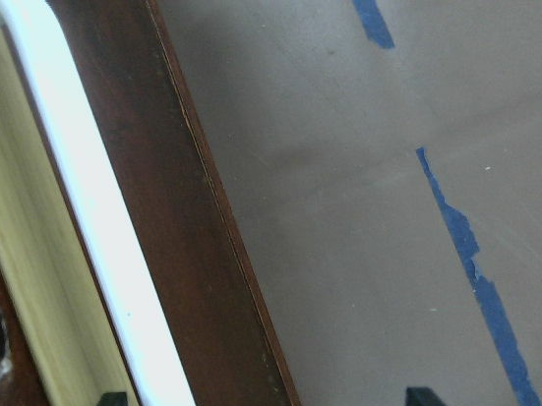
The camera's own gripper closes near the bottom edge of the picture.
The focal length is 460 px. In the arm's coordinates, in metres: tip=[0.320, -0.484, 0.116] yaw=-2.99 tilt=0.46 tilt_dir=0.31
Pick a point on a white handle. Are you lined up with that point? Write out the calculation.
White handle: at (86, 171)
Spot straight below the gripper: (340, 306)
Gap right in the image ≈ -0.028 m
Gap up in the image ≈ 0.082 m
Image right, in the arm's axes = (cos(yaw), sin(yaw)) = (cos(-2.99), sin(-2.99)) = (-0.989, -0.151)
Image up, in the arm's axes = (-sin(yaw), cos(yaw)) = (0.151, -0.989)
Move = gap right × image right + gap up × image up = -0.028 × (-0.989, -0.151) + 0.082 × (0.151, -0.989) = (0.040, -0.077) m
New position = tip + move = (0.320, -0.484) + (0.040, -0.077) = (0.360, -0.561) m
Length of the move = √(0.040² + (-0.077)²) = 0.087 m
Lined up (within 0.02 m)? 0.087 ≥ 0.02, so no
